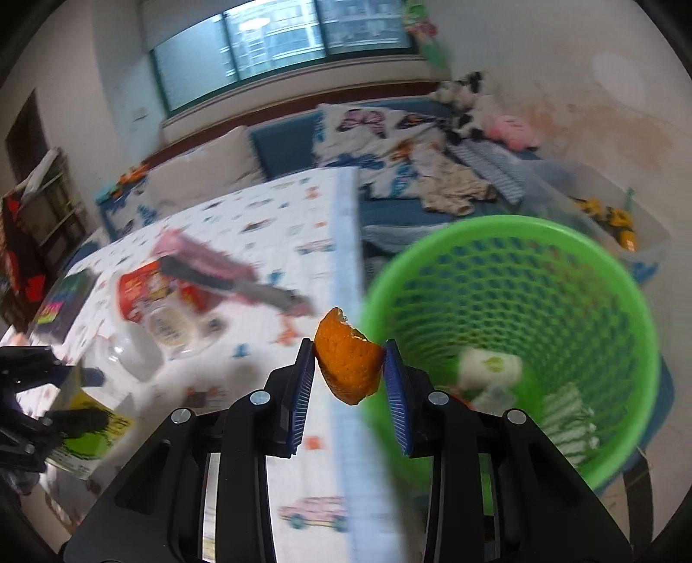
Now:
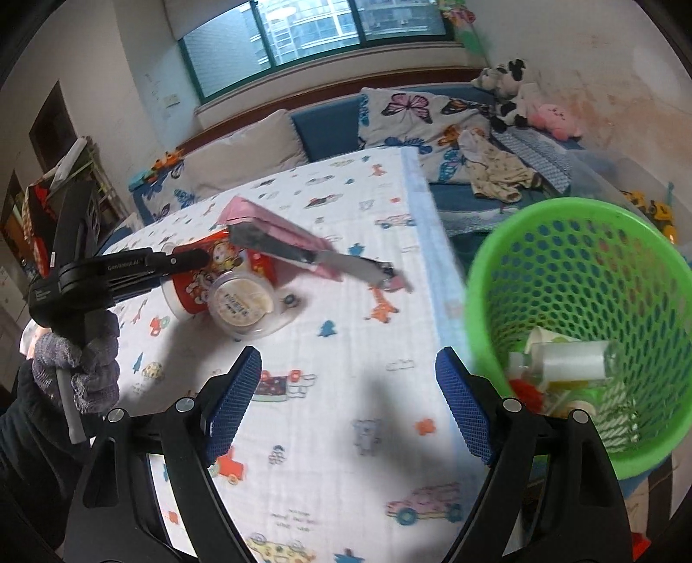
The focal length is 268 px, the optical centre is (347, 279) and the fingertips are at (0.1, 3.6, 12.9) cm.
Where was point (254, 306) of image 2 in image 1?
[183, 330]
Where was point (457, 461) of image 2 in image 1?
[340, 477]
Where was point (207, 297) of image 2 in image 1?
[144, 322]
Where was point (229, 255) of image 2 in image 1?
[164, 284]
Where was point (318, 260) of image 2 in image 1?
[236, 288]
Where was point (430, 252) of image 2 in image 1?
[342, 278]
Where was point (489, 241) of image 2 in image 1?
[392, 266]
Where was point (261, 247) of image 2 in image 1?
[187, 278]
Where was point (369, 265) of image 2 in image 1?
[277, 293]
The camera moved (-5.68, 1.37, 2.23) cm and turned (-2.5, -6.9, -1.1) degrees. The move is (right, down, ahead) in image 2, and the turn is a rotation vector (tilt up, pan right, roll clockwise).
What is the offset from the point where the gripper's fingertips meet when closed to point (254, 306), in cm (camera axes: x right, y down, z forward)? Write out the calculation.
Match in image 1: (183, 330)
Lens distortion: too large to triangulate
Depth by eye ≈ 23.1 cm
Right of the camera ≈ -8.4 cm
Down from the camera ≈ 2.5 cm
Offset = (right, down, depth) − fingertips = (-8.4, 2.5, 23.1) − (0.1, 3.6, 12.9) = (-8.5, -1.1, 10.2) cm
Would the fingertips close on that exact spot? no
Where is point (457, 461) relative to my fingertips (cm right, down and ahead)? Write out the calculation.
Match in image 1: (340, 477)
Lens distortion: too large to triangulate
Depth by eye ≈ 12.5 cm
Right of the camera ≈ 6.7 cm
Down from the camera ≈ 11.1 cm
Offset = (right, down, depth) − fingertips = (6.7, 11.1, 12.5) − (0.1, 3.6, 12.9) = (6.6, 7.5, -0.4) cm
Would the fingertips close on that exact spot? no
